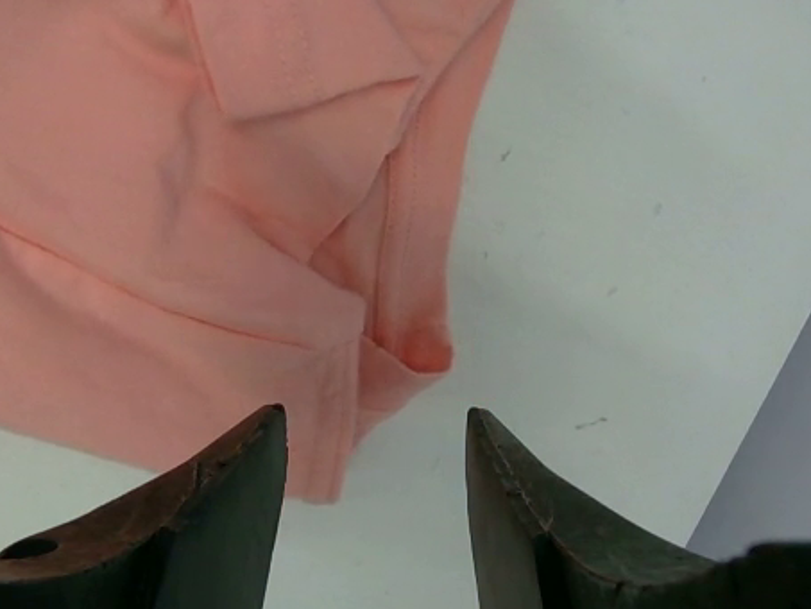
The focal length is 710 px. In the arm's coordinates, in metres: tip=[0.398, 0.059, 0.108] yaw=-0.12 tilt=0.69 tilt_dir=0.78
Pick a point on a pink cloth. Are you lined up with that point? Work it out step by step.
Pink cloth: pixel (140, 153)
Going straight down, the gripper lands at: (266, 317)
Error right in the image: about -0.031 m
Error up in the image: about 0.051 m
Image right, in the arm's axes = (cos(yaw), sin(yaw)) = (cos(-0.12), sin(-0.12)) = (0.993, -0.120)
Image up, in the arm's axes = (-sin(yaw), cos(yaw)) = (0.120, 0.993)
Move = error right * image right + error up * image up = -0.031 * (0.993, -0.120) + 0.051 * (0.120, 0.993) = (-0.025, 0.054) m
Goal = tip + move = (0.398, 0.059) + (-0.025, 0.054) = (0.373, 0.113) m
Length of the move = sqrt((-0.025)^2 + 0.054^2) = 0.060 m
Lined up (within 0.02 m)? 0.060 >= 0.02, so no
